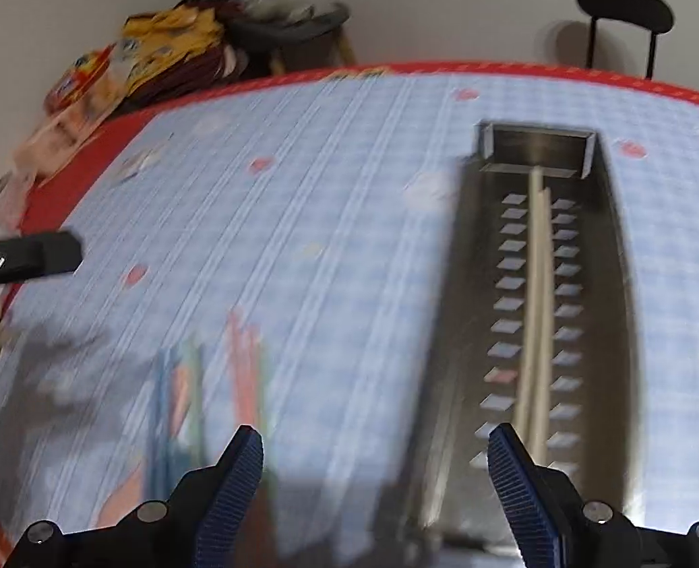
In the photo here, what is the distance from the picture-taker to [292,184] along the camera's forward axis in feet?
1.196

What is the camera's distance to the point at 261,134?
0.443m

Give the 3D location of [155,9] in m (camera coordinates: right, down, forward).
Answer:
(-0.553, -0.789, 0.889)

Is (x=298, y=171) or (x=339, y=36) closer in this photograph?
(x=298, y=171)

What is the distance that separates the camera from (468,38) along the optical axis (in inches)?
40.53

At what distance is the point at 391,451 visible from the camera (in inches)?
7.88

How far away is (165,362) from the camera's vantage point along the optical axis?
275mm

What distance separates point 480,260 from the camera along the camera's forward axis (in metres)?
0.261

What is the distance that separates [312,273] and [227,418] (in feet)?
0.374

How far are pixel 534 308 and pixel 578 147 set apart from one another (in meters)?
0.142

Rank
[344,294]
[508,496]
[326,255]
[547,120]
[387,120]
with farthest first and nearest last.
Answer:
[387,120] > [547,120] > [326,255] > [344,294] > [508,496]

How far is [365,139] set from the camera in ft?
1.251

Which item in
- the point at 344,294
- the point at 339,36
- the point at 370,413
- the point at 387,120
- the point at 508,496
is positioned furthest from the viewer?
the point at 339,36

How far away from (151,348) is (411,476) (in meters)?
0.212

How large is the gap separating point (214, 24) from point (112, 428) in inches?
37.90

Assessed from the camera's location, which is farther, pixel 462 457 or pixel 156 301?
pixel 156 301

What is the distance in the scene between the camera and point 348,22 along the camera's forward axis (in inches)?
42.90

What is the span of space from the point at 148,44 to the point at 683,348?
3.686 feet

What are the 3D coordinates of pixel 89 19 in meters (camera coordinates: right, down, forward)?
(-0.636, -0.660, 0.709)

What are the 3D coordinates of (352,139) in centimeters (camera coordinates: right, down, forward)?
(0.2, -14.1, 38.8)

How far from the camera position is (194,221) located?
372 mm

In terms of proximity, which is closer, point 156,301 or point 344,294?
point 344,294

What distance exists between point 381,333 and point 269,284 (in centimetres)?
9.5
